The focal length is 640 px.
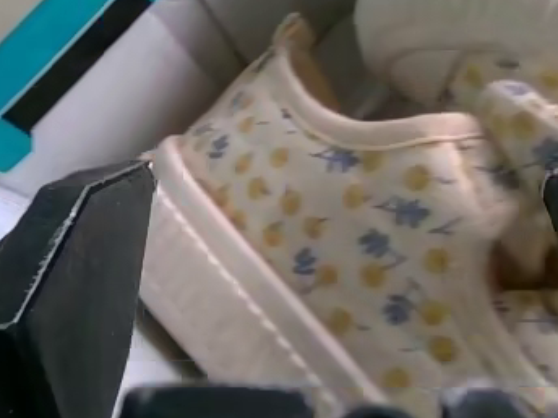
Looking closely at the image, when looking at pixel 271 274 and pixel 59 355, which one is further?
pixel 271 274

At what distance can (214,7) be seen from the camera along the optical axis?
0.16 metres

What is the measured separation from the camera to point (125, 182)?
0.09 meters

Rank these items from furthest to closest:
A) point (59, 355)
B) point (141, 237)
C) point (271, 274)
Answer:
1. point (271, 274)
2. point (141, 237)
3. point (59, 355)

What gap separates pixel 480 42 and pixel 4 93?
99mm

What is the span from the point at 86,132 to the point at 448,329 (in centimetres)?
9.2

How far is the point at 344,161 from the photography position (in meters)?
0.14

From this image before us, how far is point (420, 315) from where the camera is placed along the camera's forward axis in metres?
0.13

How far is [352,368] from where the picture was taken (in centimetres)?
12.8

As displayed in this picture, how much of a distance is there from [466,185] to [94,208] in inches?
3.03

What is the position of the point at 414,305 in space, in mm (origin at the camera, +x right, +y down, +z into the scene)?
(27, 19, 127)

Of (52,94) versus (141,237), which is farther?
(52,94)

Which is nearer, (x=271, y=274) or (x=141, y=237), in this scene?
(x=141, y=237)

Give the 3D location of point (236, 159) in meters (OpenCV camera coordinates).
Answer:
(-0.010, -0.012, 0.150)

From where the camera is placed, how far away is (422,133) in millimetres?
133

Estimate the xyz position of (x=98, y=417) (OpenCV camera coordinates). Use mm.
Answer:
(-20, 23, 74)

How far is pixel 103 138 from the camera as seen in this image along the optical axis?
0.16 metres

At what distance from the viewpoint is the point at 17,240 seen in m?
0.07

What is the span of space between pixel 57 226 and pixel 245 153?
8.0 cm

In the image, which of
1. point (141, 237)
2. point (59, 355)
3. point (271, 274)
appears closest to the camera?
point (59, 355)

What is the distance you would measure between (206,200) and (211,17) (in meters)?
0.05

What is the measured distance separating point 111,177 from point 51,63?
5.8 centimetres

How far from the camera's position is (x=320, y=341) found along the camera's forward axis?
0.427 ft
